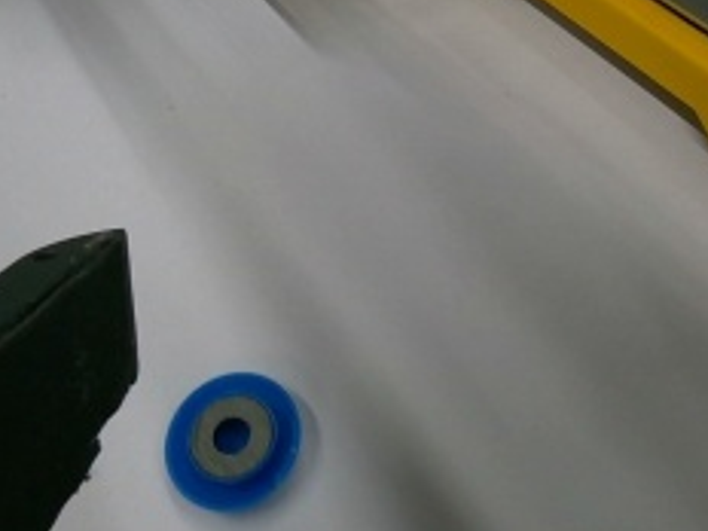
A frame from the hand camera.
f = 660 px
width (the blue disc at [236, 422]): 1.1 inches.
